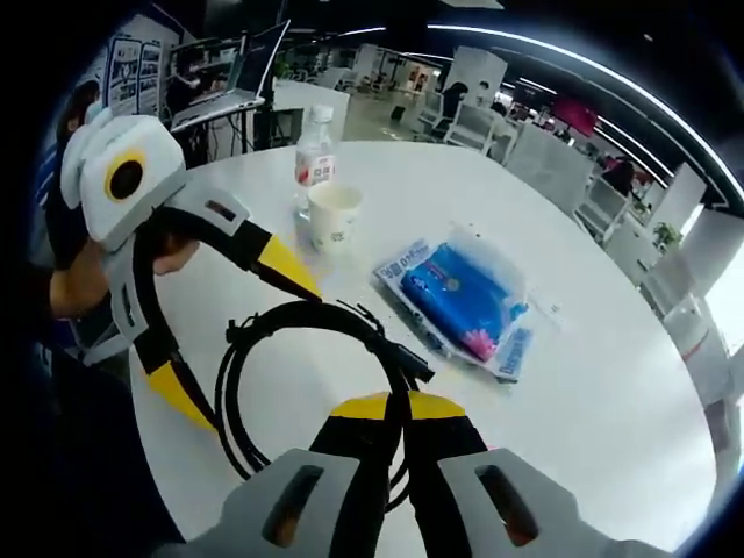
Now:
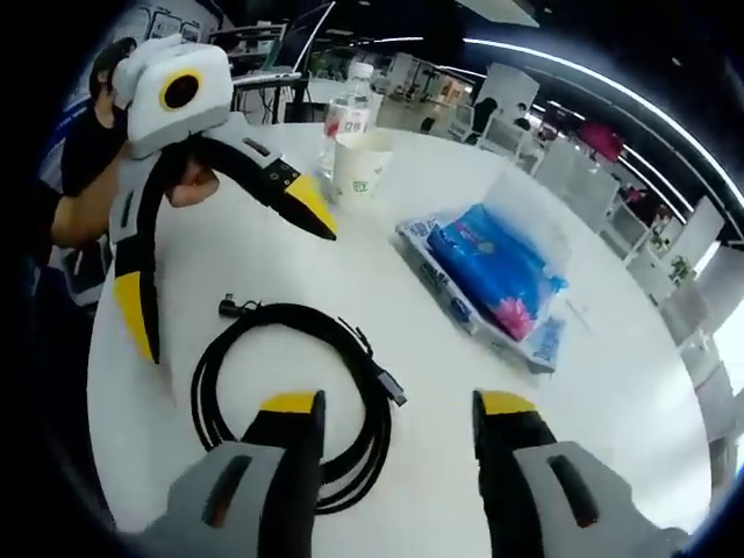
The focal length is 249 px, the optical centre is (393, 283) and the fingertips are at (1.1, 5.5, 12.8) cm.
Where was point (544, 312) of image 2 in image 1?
[506, 335]
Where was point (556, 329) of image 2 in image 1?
[523, 341]
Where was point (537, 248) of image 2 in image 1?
[498, 280]
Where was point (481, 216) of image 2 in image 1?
[447, 255]
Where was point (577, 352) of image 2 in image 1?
[547, 354]
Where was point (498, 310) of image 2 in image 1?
[465, 340]
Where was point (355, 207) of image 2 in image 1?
[334, 253]
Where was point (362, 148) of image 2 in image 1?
[332, 206]
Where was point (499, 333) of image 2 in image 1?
[468, 357]
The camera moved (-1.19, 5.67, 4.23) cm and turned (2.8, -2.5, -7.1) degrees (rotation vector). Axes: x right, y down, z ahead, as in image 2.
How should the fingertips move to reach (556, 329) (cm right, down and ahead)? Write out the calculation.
Same point in image 1: (523, 341)
Lens distortion: too large to triangulate
Estimated depth: about 21.6 cm
Right of the camera: about 17.0 cm
Down from the camera: about 4.8 cm
Offset = (right, down, depth) - fingertips = (17.0, 4.8, 21.6) - (1.1, 5.5, 12.8) = (15.9, -0.7, 8.8) cm
Is that point where the fingertips would close? no
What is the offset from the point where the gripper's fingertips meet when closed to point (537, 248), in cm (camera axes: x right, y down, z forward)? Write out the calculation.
Same point in image 1: (498, 280)
Lens distortion: too large to triangulate
Estimated depth: about 19.9 cm
Right of the camera: about 13.3 cm
Down from the camera: about -3.3 cm
Offset = (right, down, depth) - fingertips = (13.3, -3.3, 19.9) - (1.1, 5.5, 12.8) = (12.2, -8.8, 7.1) cm
Is that point where the fingertips would close? no
